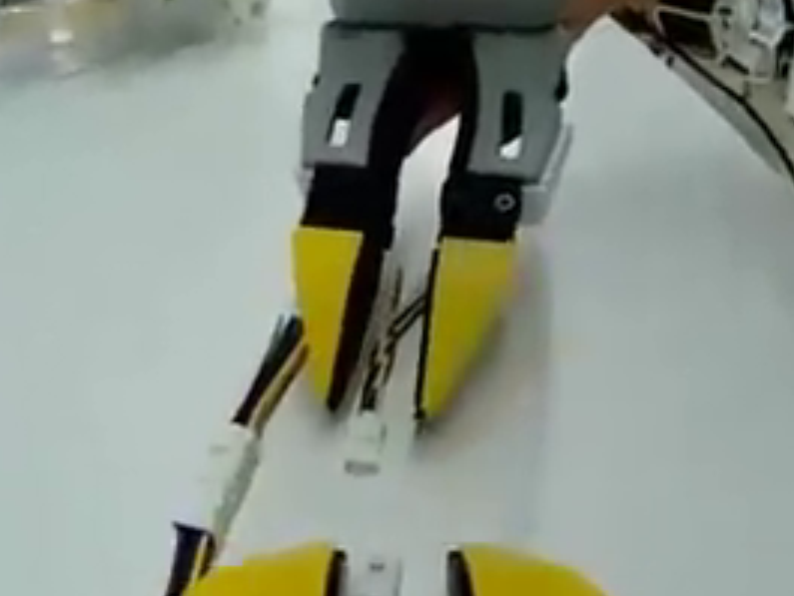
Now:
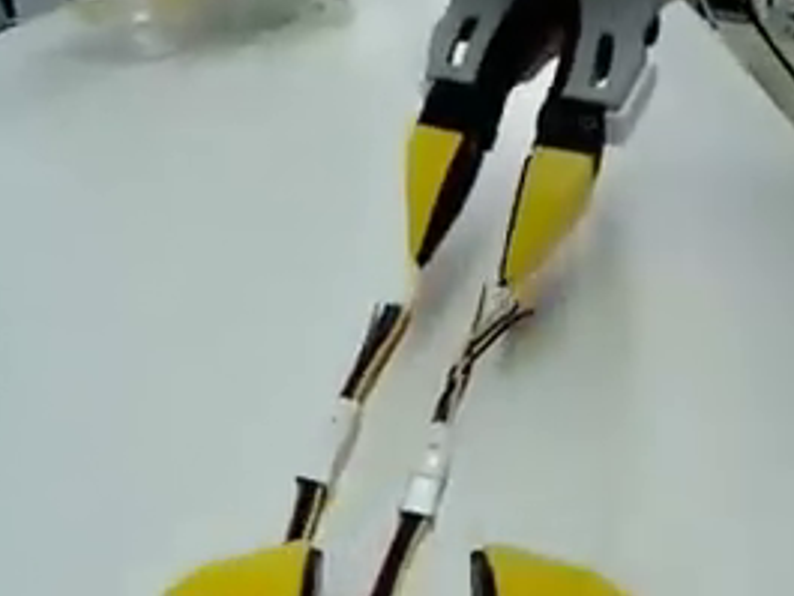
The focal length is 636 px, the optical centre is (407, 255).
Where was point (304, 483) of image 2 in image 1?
[182, 528]
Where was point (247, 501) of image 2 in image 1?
[120, 549]
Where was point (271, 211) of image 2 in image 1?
[169, 222]
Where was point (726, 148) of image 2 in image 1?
[666, 153]
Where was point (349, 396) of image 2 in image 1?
[242, 423]
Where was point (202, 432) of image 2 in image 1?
[73, 466]
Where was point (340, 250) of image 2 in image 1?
[241, 261]
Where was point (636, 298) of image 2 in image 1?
[580, 304]
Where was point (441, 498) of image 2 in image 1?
[356, 544]
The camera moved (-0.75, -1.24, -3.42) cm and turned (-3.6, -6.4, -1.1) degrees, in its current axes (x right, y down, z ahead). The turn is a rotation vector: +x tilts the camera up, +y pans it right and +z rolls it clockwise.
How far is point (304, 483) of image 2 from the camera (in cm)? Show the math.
Match in image 1: (182, 528)
Lens distortion: too large to triangulate
Estimated depth ≈ 18.3 cm
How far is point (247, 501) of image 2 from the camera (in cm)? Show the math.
Match in image 1: (120, 549)
Lens distortion: too large to triangulate
Estimated depth ≈ 17.8 cm
